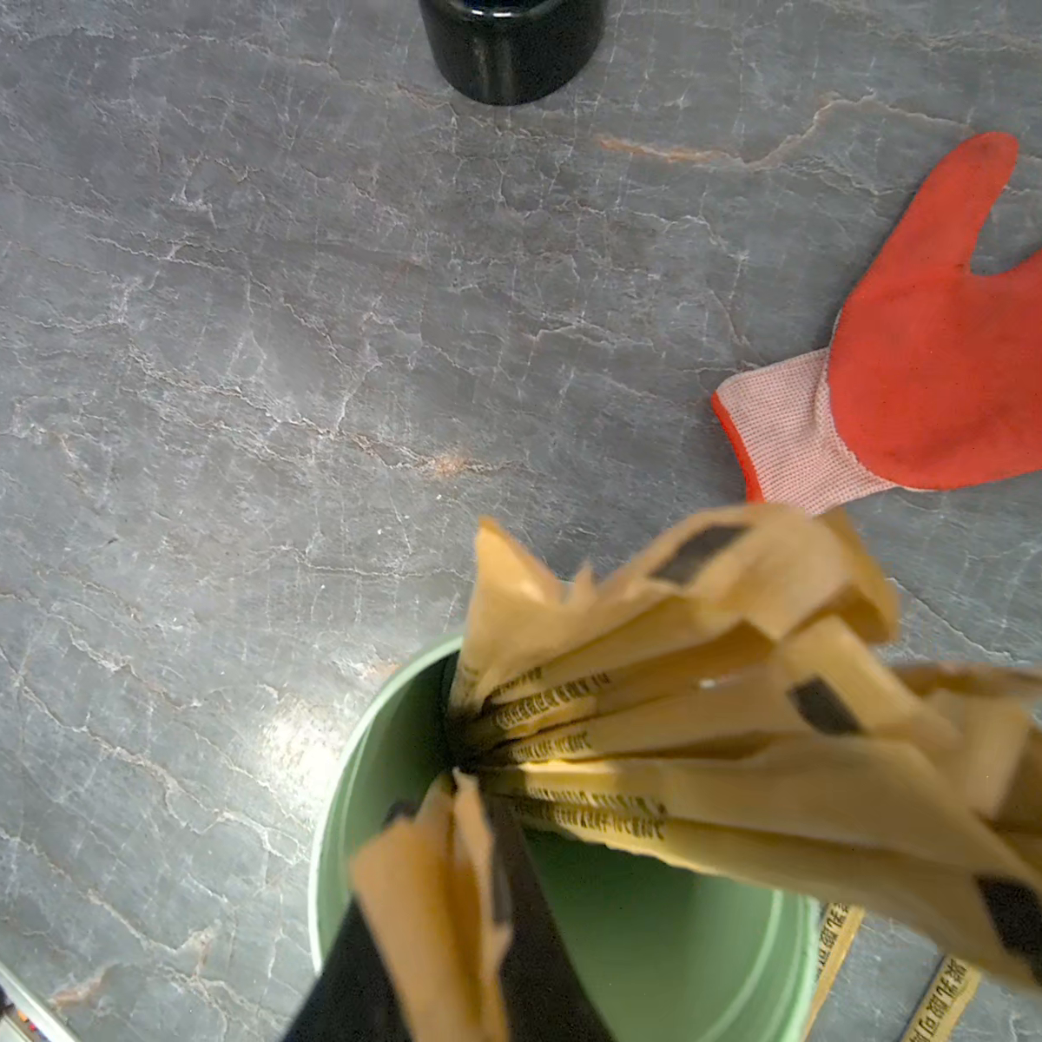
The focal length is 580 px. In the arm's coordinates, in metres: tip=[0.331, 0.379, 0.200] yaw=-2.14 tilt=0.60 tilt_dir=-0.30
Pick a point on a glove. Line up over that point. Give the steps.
Glove: pixel (978, 378)
Where the gripper would land: (444, 840)
Offset right in the picture ≈ 0.190 m
Offset up in the picture ≈ 0.117 m
Picture right, in the arm's axes = (cos(yaw), sin(yaw)) = (cos(-2.14), sin(-2.14)) = (-0.539, -0.842)
Picture up, in the arm's axes = (-sin(yaw), cos(yaw)) = (0.842, -0.539)
Move = offset right * picture right + offset up * picture up = 0.190 * (-0.539, -0.842) + 0.117 * (0.842, -0.539) = (-0.004, -0.223) m
Goal = tip + move = (0.331, 0.379) + (-0.004, -0.223) = (0.327, 0.156) m
Length of the move = sqrt((-0.004)^2 + (-0.223)^2) = 0.223 m
Already lined up (within 0.02 m)? 0.223 >= 0.02, so no
